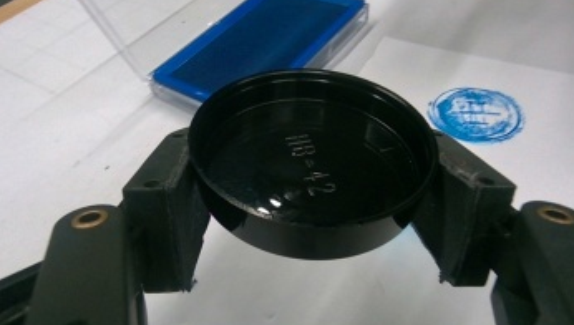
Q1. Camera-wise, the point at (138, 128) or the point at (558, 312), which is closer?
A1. The point at (558, 312).

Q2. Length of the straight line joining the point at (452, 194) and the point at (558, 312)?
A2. 0.032 metres.

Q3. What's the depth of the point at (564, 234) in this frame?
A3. 0.061 metres.

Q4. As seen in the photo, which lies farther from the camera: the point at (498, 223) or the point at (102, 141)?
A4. The point at (102, 141).

